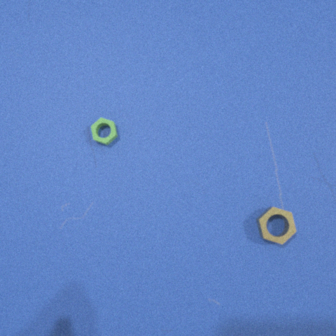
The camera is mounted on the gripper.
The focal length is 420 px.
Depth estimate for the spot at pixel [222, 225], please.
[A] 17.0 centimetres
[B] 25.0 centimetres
A

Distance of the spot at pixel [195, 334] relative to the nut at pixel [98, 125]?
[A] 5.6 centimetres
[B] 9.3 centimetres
B

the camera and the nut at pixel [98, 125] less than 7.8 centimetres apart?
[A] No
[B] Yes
A

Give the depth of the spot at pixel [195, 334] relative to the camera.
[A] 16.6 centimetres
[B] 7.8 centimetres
A

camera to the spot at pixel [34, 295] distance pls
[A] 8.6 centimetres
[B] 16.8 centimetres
B

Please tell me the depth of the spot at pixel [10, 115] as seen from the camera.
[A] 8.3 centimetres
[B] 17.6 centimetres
B

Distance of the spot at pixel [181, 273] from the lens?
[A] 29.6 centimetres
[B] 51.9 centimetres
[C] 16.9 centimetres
C

